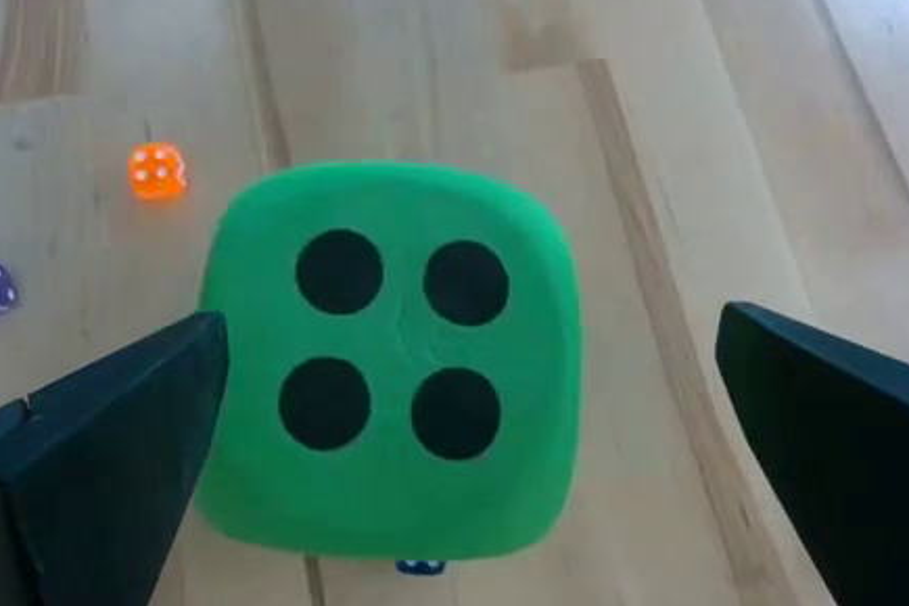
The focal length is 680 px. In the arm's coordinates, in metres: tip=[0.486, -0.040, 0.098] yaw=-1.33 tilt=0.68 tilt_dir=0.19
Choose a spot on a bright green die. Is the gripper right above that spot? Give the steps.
Bright green die: pixel (383, 379)
Spot straight below the gripper: (474, 363)
Offset right in the picture ≈ -0.017 m
Offset up in the picture ≈ -0.003 m
Picture right, in the arm's axes = (cos(yaw), sin(yaw)) = (cos(-1.33), sin(-1.33)) = (0.238, -0.971)
Picture up, in the arm's axes = (-sin(yaw), cos(yaw)) = (0.971, 0.238)
Move = offset right · picture right + offset up · picture up = -0.017 · (0.238, -0.971) + (-0.003) · (0.971, 0.238) = (-0.007, 0.016) m
New position = tip + move = (0.486, -0.040) + (-0.007, 0.016) = (0.479, -0.024) m
Distance to move = √((-0.007)² + 0.016²) = 0.017 m
Lined up (within 0.02 m)? 0.017 < 0.02, so yes
